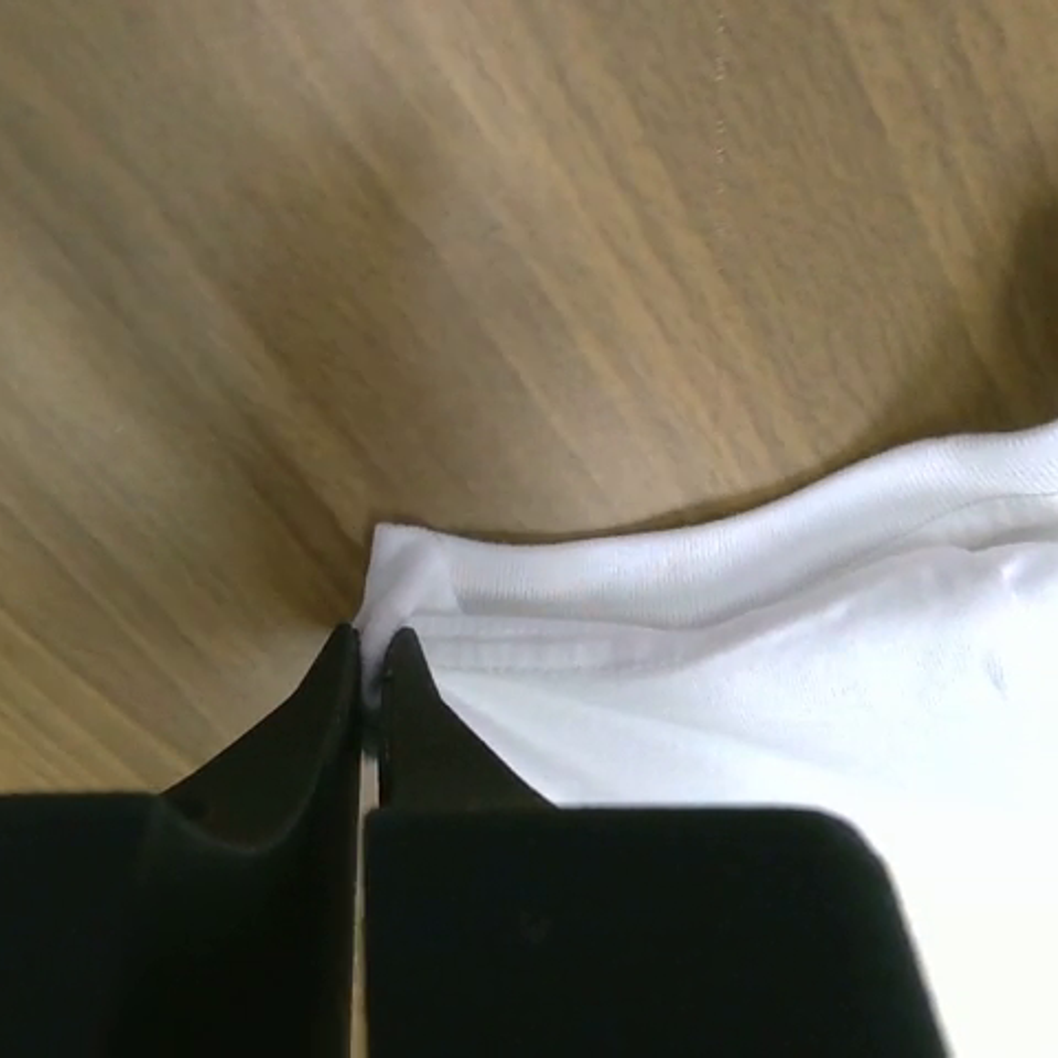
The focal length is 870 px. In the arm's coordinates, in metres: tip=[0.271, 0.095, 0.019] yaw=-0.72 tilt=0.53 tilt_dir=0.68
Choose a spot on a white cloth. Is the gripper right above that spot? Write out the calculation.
White cloth: pixel (873, 649)
Spot straight below the gripper: (371, 628)
Error right in the picture ≈ 0.092 m
Error up in the picture ≈ -0.005 m
Picture right, in the arm's axes = (cos(yaw), sin(yaw)) = (cos(-0.72), sin(-0.72)) = (0.752, -0.659)
Picture up, in the arm's axes = (-sin(yaw), cos(yaw)) = (0.659, 0.752)
Move = error right · picture right + error up · picture up = 0.092 · (0.752, -0.659) + (-0.005) · (0.659, 0.752) = (0.066, -0.064) m
New position = tip + move = (0.271, 0.095) + (0.066, -0.064) = (0.337, 0.031) m
Length of the move = √(0.066² + (-0.064)²) = 0.092 m
Lined up (within 0.02 m)? 0.092 ≥ 0.02, so no
